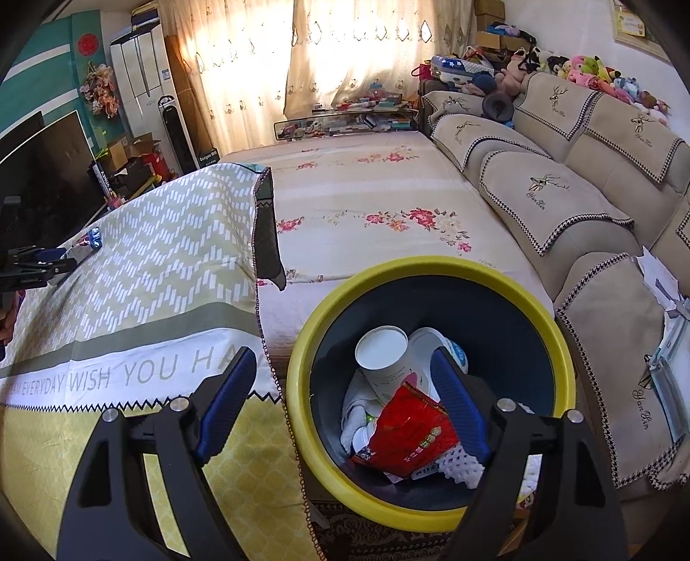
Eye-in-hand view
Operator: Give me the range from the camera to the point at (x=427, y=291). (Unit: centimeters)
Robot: Approximately 26 cm.
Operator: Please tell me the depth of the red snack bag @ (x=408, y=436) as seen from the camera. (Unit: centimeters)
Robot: 20 cm.
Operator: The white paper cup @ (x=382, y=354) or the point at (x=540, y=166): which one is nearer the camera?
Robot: The white paper cup @ (x=382, y=354), by the look of it.
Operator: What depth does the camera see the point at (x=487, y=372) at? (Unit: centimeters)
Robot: 25 cm, roughly.
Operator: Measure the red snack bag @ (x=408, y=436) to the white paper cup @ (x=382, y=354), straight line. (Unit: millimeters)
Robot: Just about 81 mm.
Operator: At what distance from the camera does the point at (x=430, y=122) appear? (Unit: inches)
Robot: 64 in or so.
